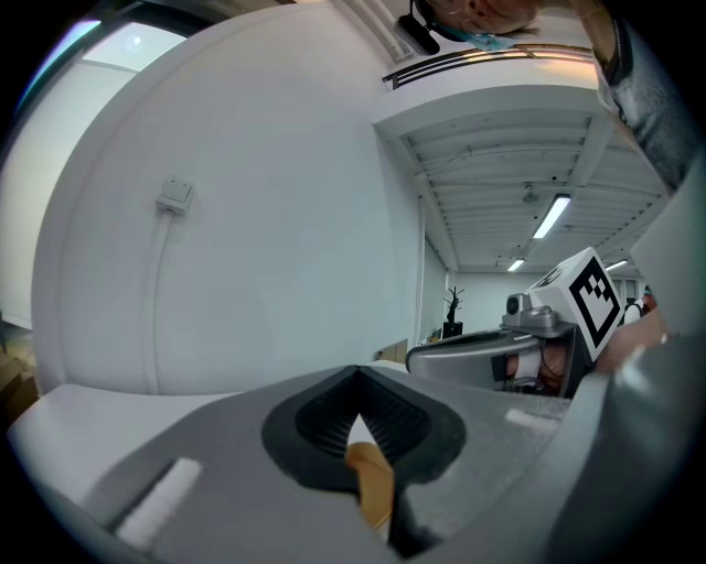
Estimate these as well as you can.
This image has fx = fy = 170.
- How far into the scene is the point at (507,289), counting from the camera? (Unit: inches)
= 136.5
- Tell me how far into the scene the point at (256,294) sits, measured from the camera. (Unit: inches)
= 18.4
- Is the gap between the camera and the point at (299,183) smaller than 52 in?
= Yep.
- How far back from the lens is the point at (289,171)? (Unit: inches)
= 20.7
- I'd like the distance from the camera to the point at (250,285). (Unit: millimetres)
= 454
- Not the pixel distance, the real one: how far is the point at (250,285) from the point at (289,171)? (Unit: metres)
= 0.438
